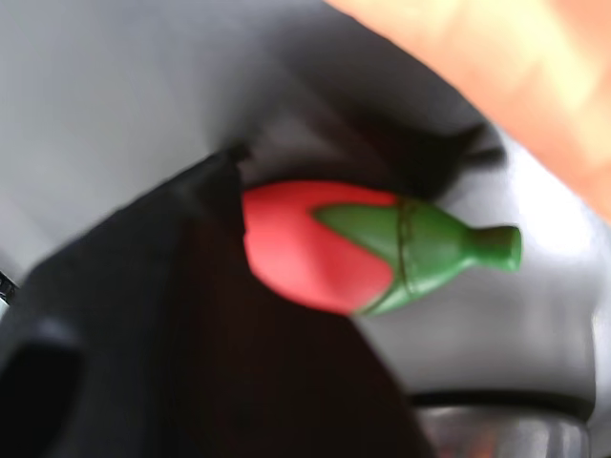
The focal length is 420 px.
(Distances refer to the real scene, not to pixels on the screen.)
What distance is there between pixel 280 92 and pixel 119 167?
0.079 meters

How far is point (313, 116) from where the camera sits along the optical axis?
0.104 metres

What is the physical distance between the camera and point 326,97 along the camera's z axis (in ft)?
0.325

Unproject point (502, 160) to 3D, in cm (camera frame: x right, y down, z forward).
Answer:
(5.3, -1.8, 9.3)

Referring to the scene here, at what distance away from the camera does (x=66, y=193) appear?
175mm

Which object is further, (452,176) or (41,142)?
(41,142)

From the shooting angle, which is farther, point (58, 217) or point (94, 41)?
point (58, 217)

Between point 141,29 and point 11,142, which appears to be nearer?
point 141,29

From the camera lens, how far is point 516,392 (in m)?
0.181

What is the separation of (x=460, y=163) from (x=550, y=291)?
6.5 cm

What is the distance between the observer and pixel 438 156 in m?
0.100

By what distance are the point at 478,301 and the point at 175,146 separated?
4.67 inches

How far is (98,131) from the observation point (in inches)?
5.34

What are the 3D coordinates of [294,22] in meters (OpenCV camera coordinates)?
(0.000, -0.049, 0.086)

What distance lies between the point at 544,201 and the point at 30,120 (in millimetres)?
198

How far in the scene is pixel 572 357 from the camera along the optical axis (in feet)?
0.476

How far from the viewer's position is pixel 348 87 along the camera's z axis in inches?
3.74
